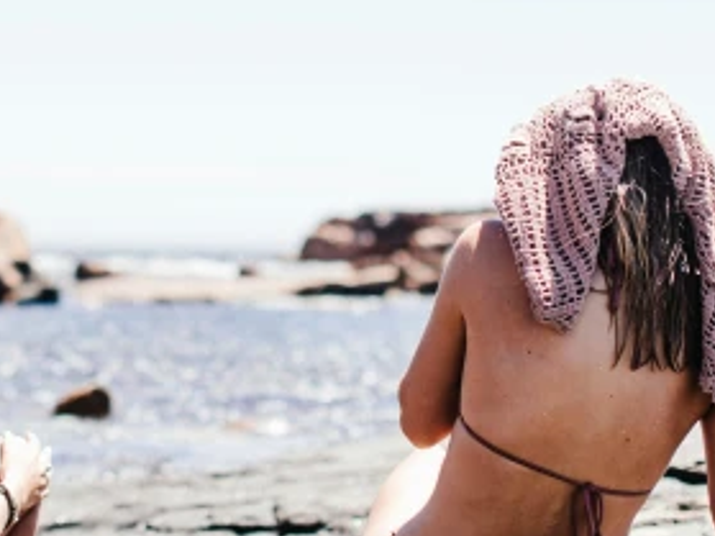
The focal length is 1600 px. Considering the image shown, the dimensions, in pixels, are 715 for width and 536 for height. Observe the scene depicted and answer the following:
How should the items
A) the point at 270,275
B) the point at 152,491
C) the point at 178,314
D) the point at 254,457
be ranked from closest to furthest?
the point at 152,491 < the point at 254,457 < the point at 178,314 < the point at 270,275

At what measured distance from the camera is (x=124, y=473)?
1446cm

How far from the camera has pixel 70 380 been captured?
2448 centimetres

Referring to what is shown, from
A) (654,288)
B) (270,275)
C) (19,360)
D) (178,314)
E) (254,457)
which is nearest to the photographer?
(654,288)

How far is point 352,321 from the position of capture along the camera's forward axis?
43.9 m

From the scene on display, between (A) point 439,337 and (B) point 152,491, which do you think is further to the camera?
(B) point 152,491

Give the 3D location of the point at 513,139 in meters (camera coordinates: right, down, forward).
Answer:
(0.37, -0.31, 3.87)

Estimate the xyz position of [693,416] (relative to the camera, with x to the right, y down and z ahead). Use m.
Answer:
(0.77, 0.34, 3.91)

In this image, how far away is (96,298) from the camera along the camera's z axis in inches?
1969

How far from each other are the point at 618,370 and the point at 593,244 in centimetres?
30

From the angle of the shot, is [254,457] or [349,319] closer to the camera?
[254,457]

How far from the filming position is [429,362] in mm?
3866

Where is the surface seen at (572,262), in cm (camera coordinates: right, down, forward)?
(48, -1, 370)

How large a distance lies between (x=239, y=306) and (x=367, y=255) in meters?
28.7

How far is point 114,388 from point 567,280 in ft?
65.3

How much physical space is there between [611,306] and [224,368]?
24307 millimetres

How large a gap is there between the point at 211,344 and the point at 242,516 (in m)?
24.5

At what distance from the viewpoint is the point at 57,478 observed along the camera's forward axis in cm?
1373

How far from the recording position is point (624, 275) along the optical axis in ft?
12.2

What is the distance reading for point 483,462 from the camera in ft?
12.7

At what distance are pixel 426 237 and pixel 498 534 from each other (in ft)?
213

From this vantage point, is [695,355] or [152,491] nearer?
[695,355]

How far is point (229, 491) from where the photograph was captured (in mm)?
10083
